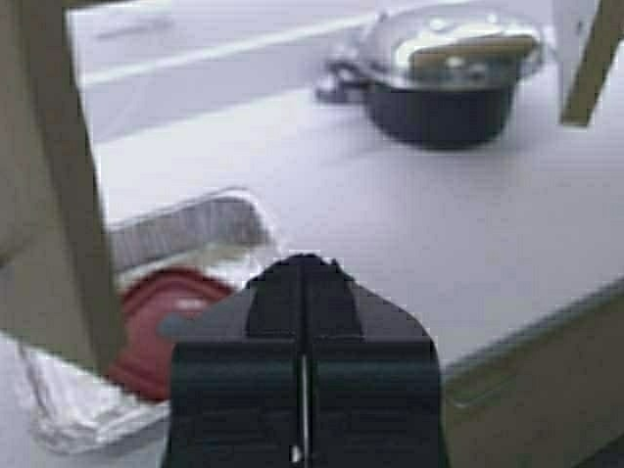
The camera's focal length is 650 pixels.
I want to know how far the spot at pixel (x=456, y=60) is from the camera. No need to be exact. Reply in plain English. Measured from the camera, the spot at pixel (x=456, y=60) is 923mm away.
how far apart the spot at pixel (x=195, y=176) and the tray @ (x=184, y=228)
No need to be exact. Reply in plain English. The segment joining the spot at pixel (x=195, y=176) and the tray @ (x=184, y=228) has a length of 143mm.
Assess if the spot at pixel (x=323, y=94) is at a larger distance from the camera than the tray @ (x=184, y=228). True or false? True
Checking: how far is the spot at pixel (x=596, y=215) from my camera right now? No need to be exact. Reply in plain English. From the lens, the spot at pixel (x=596, y=215) is about 860mm away.
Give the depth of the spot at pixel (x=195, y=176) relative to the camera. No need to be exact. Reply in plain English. In this image, the depth of the spot at pixel (x=195, y=176) is roughly 914mm.
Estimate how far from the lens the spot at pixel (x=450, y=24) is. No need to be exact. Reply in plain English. In camera coordinates, the spot at pixel (x=450, y=24) has a depth of 958mm.
